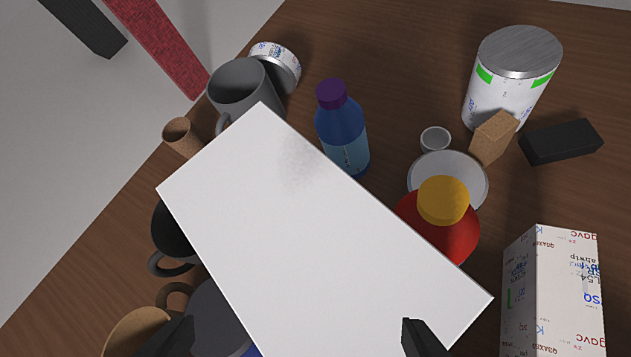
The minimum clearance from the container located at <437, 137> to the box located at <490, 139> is 22 mm.
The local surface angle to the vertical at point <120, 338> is 2 deg.
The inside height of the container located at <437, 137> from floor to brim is 18 mm.
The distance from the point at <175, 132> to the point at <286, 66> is 199 mm.
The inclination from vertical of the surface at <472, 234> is 28 deg.
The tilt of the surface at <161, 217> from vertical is 2 deg.
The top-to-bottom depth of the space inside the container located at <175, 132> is 55 mm.
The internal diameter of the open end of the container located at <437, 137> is 31 mm.
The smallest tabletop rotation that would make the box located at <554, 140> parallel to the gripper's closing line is 9 deg.
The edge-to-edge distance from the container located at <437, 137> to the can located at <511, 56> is 30 mm.
